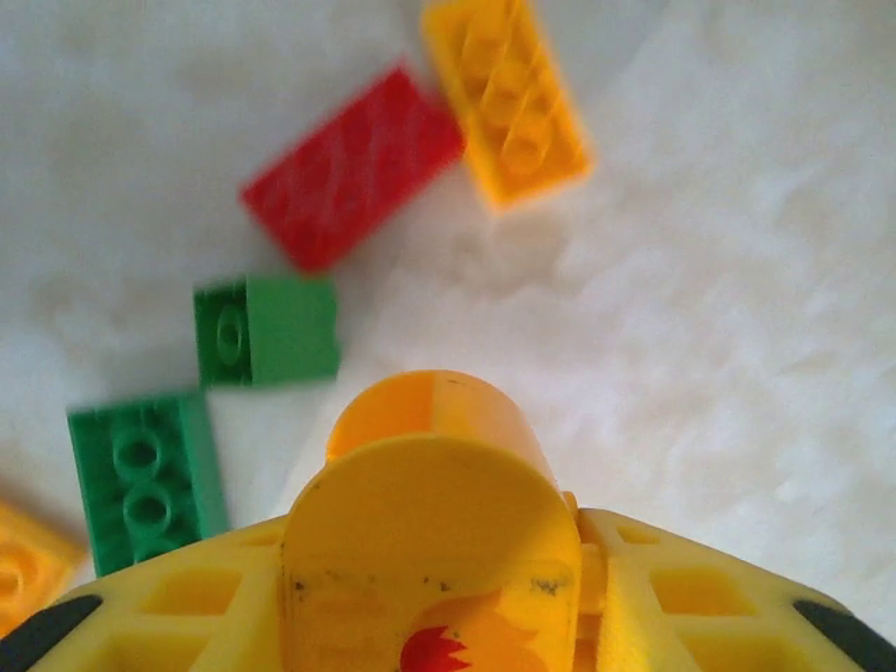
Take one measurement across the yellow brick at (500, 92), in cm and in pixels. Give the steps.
Real span: about 3.3 cm
Edge pixels: (455, 111), (556, 69)
Apparent span = sqrt((556 - 455)^2 + (111 - 69)^2) = 109 px
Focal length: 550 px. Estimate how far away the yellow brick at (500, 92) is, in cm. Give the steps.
Depth = focal length * real span / apparent span = 550 * 3.3 / 109 = 16.7 cm
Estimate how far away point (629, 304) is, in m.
0.189
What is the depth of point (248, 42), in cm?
17.7
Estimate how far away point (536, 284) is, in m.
0.186
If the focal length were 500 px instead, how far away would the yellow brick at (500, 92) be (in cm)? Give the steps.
Depth = focal length * real span / apparent span = 500 * 3.3 / 109 = 15.1 cm
